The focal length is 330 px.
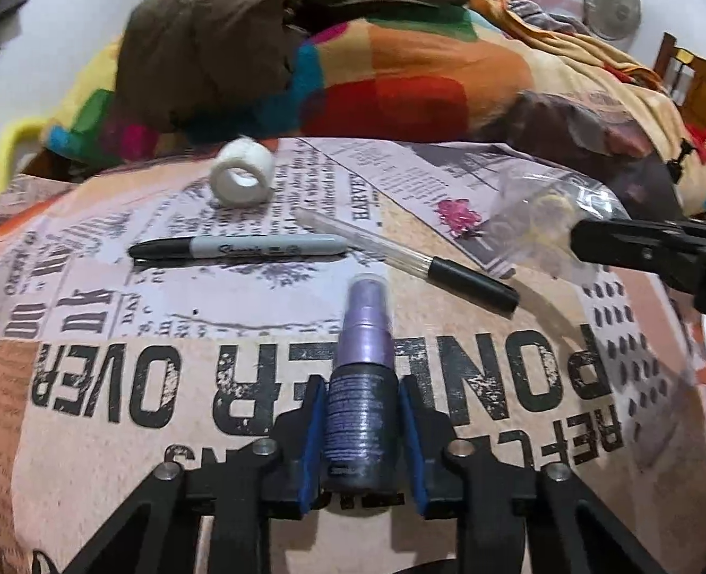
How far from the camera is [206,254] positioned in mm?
162

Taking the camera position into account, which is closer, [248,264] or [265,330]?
[265,330]

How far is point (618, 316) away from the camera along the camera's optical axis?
14.6 centimetres

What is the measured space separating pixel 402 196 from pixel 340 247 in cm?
6.2

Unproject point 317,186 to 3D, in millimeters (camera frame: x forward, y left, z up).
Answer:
(203, 23, 65)

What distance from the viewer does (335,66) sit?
0.280 meters

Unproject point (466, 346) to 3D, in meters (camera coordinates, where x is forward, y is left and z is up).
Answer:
(0.138, -0.051, -0.026)

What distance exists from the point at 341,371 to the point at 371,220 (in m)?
0.102

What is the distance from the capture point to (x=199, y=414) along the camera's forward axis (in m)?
0.118

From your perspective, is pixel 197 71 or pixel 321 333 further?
pixel 197 71

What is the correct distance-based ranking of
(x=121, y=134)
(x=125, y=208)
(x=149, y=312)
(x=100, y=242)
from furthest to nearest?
1. (x=121, y=134)
2. (x=125, y=208)
3. (x=100, y=242)
4. (x=149, y=312)

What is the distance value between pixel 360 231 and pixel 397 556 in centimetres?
15.5

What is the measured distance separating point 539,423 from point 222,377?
139 millimetres

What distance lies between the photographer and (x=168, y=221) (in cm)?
19.0

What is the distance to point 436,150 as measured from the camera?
0.775 ft

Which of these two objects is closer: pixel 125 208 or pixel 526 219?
pixel 526 219

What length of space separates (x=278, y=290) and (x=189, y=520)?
0.371 feet

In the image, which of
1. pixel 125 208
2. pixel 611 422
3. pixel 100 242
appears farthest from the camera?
pixel 125 208

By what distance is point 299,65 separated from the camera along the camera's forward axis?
0.275 m

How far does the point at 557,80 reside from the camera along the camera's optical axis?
0.283 m

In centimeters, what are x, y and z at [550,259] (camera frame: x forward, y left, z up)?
(13.2, -9.2, 1.4)

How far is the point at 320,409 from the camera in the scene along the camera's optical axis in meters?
0.099

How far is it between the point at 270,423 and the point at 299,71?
320 mm
